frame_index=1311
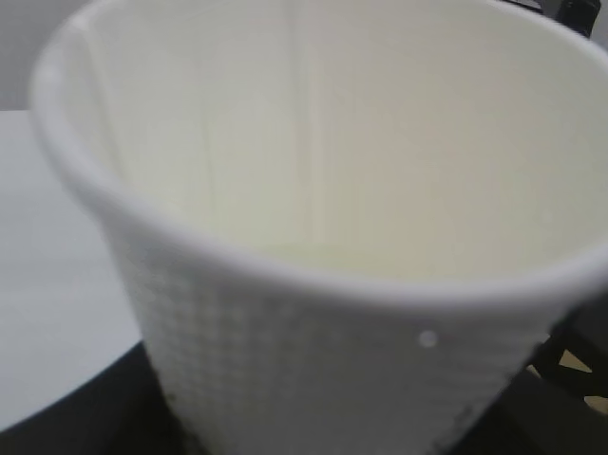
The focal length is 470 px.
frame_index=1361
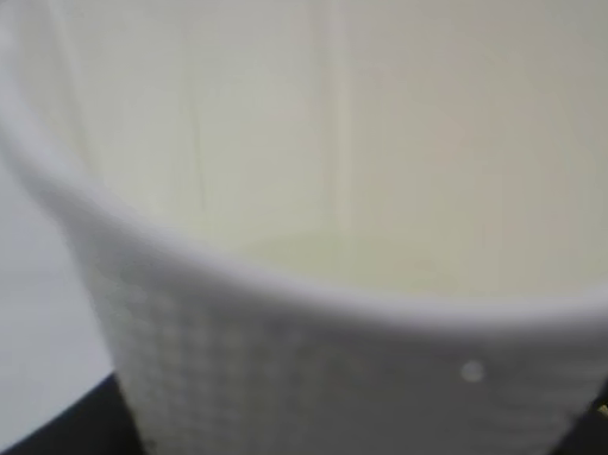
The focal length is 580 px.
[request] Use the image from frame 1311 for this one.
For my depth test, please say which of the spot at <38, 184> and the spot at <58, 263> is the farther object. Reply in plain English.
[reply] The spot at <38, 184> is more distant.
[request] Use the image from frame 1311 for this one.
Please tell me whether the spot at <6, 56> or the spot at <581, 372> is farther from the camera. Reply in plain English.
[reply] The spot at <6, 56> lies farther out.
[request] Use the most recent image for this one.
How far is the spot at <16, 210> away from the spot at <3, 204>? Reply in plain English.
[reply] 0.6 inches
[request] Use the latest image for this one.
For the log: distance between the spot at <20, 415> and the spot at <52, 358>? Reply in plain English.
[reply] They're about 1.5 inches apart.
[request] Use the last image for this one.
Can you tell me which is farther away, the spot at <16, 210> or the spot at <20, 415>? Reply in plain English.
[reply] It would be the spot at <16, 210>.
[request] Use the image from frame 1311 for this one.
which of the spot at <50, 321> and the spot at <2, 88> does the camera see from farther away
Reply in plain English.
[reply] The spot at <2, 88> is the more distant one.
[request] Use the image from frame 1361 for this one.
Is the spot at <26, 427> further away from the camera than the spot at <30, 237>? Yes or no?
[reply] no
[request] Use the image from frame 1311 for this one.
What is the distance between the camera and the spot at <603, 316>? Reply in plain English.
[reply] Roughly 14.2 inches.
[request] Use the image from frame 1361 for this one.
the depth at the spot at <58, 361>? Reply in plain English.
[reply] Its depth is about 13.6 inches.
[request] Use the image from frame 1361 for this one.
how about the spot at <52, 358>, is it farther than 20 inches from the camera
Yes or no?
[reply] no
